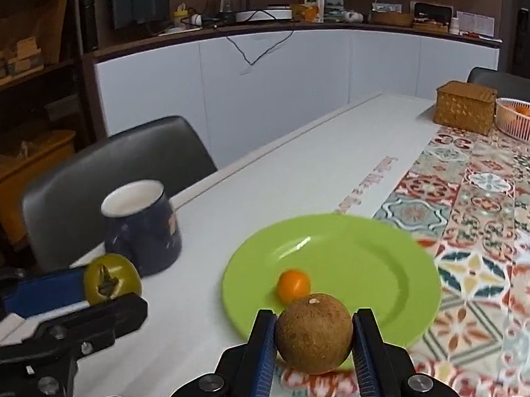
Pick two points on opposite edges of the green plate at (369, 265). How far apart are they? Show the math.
True size ≈ 22.1 cm
Edges: (224, 272), (439, 284)
Size in pixels = √((439 - 224)² + (284 - 272)²) = 215 px
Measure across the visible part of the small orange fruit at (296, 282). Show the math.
True size ≈ 3.4 cm
Edges: (276, 292), (309, 277)
Size in pixels = √((309 - 276)² + (292 - 277)²) = 36 px
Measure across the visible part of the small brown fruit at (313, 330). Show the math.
True size ≈ 2.7 cm
Edges: (313, 293), (313, 374)
Size in pixels = 374 - 293 = 81 px
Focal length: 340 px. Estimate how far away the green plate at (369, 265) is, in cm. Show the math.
Depth = focal length · true size / size in pixels = 340 · 22.1 / 215 = 34.9 cm
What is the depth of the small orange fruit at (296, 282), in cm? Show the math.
Depth = focal length · true size / size in pixels = 340 · 3.4 / 36 = 32.1 cm
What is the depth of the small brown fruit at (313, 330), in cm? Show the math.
Depth = focal length · true size / size in pixels = 340 · 2.7 / 81 = 11.3 cm
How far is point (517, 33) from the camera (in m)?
1.66
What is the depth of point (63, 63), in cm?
69.3
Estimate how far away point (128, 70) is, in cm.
80.4
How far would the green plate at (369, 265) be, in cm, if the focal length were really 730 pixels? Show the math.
Depth = focal length · true size / size in pixels = 730 · 22.1 / 215 = 75.0 cm
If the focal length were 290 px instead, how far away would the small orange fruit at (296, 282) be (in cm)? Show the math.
Depth = focal length · true size / size in pixels = 290 · 3.4 / 36 = 27.4 cm
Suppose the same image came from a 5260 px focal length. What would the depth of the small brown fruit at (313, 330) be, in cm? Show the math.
Depth = focal length · true size / size in pixels = 5260 · 2.7 / 81 = 175.3 cm
